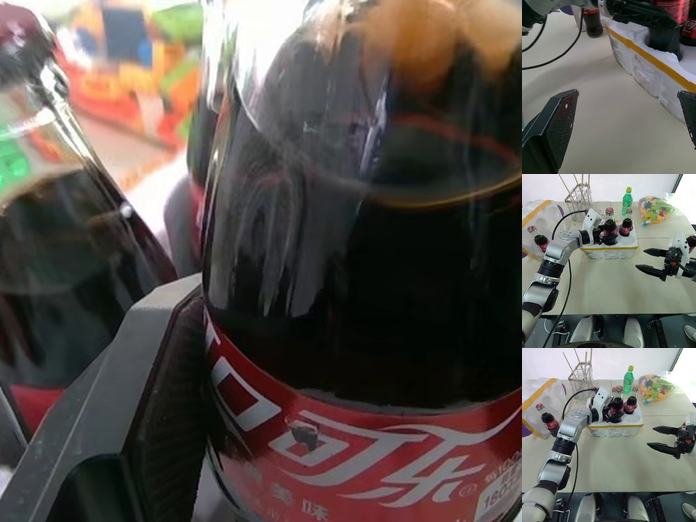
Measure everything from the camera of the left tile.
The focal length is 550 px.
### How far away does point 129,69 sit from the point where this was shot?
427 millimetres

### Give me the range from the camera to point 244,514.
80 millimetres

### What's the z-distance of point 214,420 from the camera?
77 millimetres

